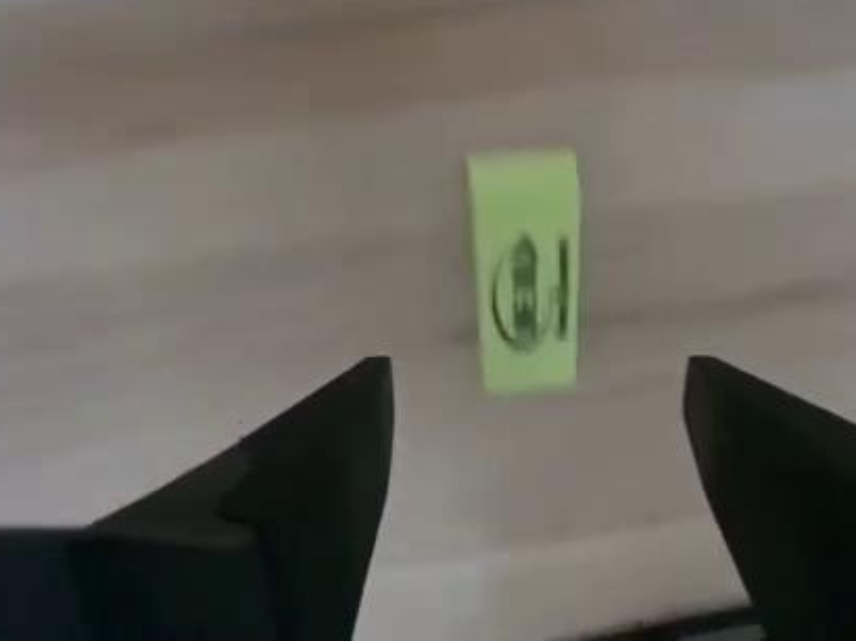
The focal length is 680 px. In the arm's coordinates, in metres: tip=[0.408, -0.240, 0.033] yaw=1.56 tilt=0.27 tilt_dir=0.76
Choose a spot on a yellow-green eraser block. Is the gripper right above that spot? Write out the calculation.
Yellow-green eraser block: pixel (525, 182)
Spot straight below the gripper: (505, 295)
Error right in the picture ≈ 0.005 m
Error up in the picture ≈ 0.022 m
Picture right, in the arm's axes = (cos(yaw), sin(yaw)) = (cos(1.56), sin(1.56)) = (0.011, 1.000)
Picture up, in the arm's axes = (-sin(yaw), cos(yaw)) = (-1.000, 0.011)
Move = error right × picture right + error up × picture up = 0.005 × (0.011, 1.000) + 0.022 × (-1.000, 0.011) = (-0.022, 0.005) m
New position = tip + move = (0.408, -0.240) + (-0.022, 0.005) = (0.386, -0.235) m
Length of the move = √((-0.022)² + 0.005²) = 0.023 m
Lined up (within 0.02 m)? 0.023 ≥ 0.02, so no
